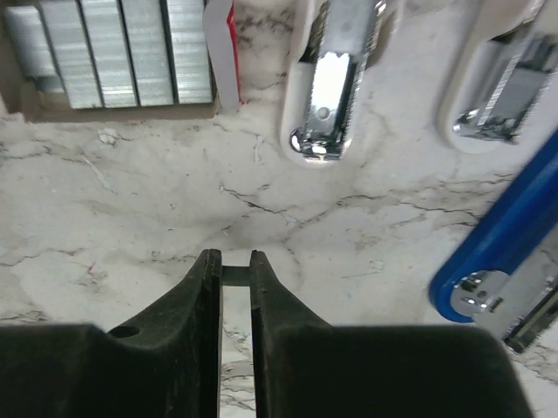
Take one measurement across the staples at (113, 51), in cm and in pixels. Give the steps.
Physical size ≈ 1.2 cm
Endpoints: (93, 55), (126, 49)
Apparent size = √((126 - 93)² + (55 - 49)²) = 34 px
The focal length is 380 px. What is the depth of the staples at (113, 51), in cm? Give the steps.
Depth = focal length × physical size / apparent size = 380 × 1.2 / 34 = 13.4 cm
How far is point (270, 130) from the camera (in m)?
0.146
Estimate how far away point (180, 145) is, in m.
0.149
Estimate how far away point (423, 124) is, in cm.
14.5
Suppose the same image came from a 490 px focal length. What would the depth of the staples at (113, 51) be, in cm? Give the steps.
Depth = focal length × physical size / apparent size = 490 × 1.2 / 34 = 17.3 cm
